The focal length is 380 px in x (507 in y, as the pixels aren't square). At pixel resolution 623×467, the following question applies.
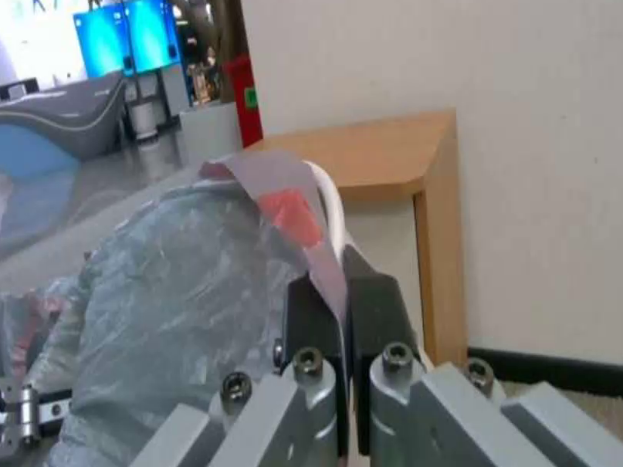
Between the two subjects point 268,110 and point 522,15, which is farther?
point 268,110

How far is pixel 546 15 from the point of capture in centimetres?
60.8

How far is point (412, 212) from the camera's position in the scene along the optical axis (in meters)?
0.424

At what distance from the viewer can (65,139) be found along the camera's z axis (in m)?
4.878

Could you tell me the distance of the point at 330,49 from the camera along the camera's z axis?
75.8cm

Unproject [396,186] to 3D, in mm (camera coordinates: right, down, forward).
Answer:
(91, -38, 406)

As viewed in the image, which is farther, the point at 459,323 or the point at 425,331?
the point at 459,323

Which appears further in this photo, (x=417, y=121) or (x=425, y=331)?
(x=417, y=121)

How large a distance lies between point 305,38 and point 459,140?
0.344 metres

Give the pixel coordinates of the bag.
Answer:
[185,285]

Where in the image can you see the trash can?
[333,205]

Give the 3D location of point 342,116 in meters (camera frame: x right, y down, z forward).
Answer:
(0.064, -0.183, 0.789)

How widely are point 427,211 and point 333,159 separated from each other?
0.591 ft

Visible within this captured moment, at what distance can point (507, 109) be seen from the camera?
67.0 cm

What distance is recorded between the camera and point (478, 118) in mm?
693

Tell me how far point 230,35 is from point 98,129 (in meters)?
4.723

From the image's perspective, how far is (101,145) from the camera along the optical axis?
511.9cm

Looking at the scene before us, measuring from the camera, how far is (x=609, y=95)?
608 millimetres

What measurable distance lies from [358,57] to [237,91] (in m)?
0.439
